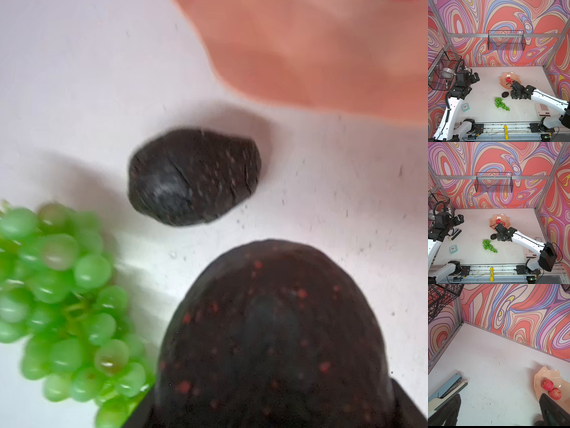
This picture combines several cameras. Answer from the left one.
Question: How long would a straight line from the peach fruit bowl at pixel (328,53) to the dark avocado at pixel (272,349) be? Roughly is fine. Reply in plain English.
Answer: Taking depth into account, the peach fruit bowl at pixel (328,53) and the dark avocado at pixel (272,349) are 19 centimeters apart.

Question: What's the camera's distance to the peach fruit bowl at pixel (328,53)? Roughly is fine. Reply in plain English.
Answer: From the lens, the peach fruit bowl at pixel (328,53) is about 20 centimeters away.

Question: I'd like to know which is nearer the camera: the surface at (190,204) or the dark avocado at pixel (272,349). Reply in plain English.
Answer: Of the surface at (190,204) and the dark avocado at pixel (272,349), nearest the camera position is the dark avocado at pixel (272,349).

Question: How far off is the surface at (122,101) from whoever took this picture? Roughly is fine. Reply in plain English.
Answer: In this image, the depth of the surface at (122,101) is roughly 26 centimeters.

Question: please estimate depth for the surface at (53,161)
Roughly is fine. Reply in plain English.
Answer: The z-distance from the camera to the surface at (53,161) is 27 centimeters.

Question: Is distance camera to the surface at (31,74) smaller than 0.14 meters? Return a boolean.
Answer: false

